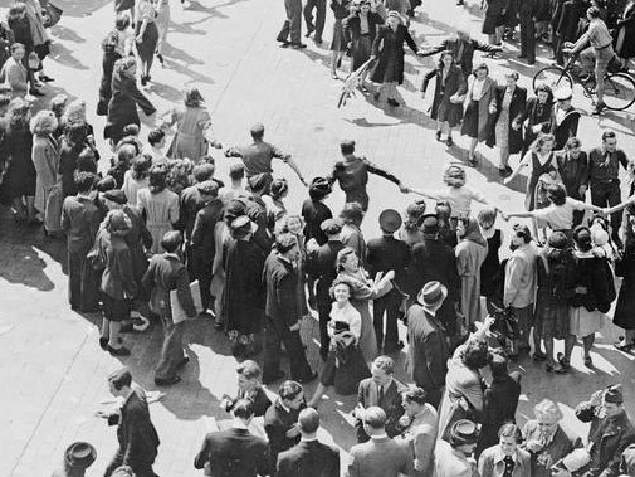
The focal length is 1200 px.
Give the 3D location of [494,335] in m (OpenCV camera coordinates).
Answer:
(1.90, 1.04, 12.81)

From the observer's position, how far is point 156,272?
12221 millimetres

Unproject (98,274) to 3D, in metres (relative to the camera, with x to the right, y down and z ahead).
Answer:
(-2.35, 0.39, 13.06)

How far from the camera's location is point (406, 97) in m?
19.8

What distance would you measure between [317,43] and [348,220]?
391 inches

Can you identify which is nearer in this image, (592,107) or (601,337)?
(601,337)

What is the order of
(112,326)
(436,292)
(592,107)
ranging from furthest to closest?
(592,107) → (112,326) → (436,292)

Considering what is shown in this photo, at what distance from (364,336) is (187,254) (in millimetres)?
2568

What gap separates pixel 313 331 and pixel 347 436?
1917 millimetres

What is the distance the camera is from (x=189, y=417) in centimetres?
1195

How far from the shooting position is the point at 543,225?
14.8m

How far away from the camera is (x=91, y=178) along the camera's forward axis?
13.2m

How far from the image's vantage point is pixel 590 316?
12.3 metres

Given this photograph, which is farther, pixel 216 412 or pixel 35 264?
pixel 35 264

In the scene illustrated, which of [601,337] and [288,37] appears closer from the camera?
[601,337]

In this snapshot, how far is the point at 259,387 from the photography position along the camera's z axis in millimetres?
10268

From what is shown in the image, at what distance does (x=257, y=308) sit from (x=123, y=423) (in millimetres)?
2627

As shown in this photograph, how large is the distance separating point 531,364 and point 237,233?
3504 mm

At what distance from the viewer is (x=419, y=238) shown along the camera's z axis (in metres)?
12.3

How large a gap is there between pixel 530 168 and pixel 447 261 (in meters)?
5.93

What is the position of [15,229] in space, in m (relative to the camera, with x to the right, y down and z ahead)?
(-3.83, -0.11, 15.48)

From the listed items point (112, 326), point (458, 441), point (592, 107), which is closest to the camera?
point (458, 441)

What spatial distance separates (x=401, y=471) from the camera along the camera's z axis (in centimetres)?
938
